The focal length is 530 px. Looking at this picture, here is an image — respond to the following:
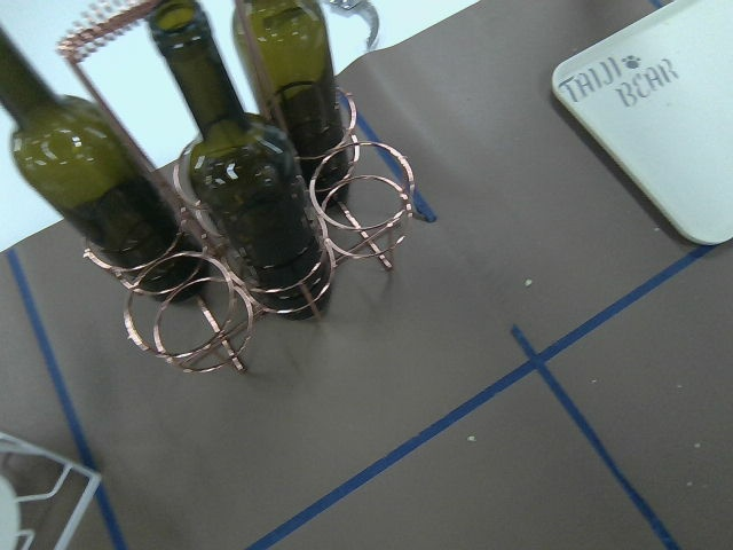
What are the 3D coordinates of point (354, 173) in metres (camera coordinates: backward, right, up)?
(-0.584, -0.014, 0.115)

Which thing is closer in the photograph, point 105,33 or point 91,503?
point 105,33

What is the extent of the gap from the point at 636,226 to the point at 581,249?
0.065 m

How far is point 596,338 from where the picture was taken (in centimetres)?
51.2

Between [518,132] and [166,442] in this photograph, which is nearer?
[166,442]

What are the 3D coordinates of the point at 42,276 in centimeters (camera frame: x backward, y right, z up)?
(-55.3, -33.7, 0.2)

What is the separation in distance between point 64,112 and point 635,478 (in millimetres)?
535

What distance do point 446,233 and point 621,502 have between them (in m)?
0.294

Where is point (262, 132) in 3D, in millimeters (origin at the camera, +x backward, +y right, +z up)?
(-342, -67, 94)

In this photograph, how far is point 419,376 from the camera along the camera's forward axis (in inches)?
19.88

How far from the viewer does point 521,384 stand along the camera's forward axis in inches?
19.67

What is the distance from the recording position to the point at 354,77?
630 millimetres

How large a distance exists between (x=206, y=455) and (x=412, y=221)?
0.998 ft

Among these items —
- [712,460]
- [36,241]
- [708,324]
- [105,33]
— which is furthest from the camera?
[36,241]

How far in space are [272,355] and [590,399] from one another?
30.2 cm

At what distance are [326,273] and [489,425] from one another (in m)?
0.204

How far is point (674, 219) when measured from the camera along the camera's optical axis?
55.2cm

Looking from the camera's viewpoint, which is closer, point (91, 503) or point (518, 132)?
point (91, 503)

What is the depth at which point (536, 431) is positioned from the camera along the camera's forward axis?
0.484 meters

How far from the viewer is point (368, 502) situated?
0.468 meters

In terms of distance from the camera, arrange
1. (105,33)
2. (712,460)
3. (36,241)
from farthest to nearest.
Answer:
(36,241) > (712,460) > (105,33)

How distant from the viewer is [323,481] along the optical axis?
0.475 metres

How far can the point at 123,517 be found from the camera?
0.469 metres
